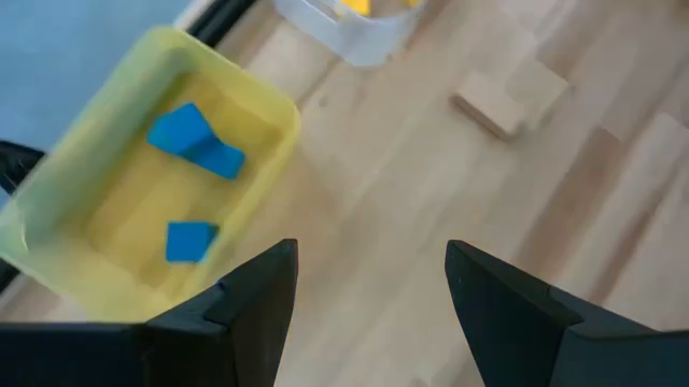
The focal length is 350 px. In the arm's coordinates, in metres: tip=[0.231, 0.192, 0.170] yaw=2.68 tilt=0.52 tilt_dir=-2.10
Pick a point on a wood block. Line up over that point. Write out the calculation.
Wood block: pixel (497, 102)
Where the gripper would land: (352, 257)
Offset right in the picture ≈ 0.126 m
Offset up in the picture ≈ 0.132 m
Picture right, in the arm's axes = (cos(yaw), sin(yaw)) = (cos(2.68), sin(2.68)) = (-0.895, 0.445)
Picture up, in the arm's axes = (-sin(yaw), cos(yaw)) = (-0.445, -0.895)
Move = offset right × picture right + offset up × picture up = 0.126 × (-0.895, 0.445) + 0.132 × (-0.445, -0.895) = (-0.172, -0.062) m
Target = tip + move = (0.231, 0.192) + (-0.172, -0.062) = (0.059, 0.130) m
Length of the move = √((-0.172)² + (-0.062)²) = 0.183 m
Lined up before moving (within 0.02 m)? 0.183 ≥ 0.02, so no
